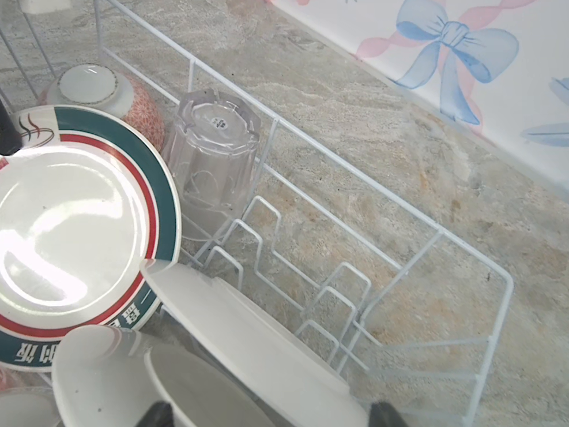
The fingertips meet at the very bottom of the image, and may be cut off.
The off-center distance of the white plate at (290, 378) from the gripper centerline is 1.0 centimeters right.
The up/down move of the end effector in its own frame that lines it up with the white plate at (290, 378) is 5.4 centimeters down.
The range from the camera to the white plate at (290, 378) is 17.0 centimeters.
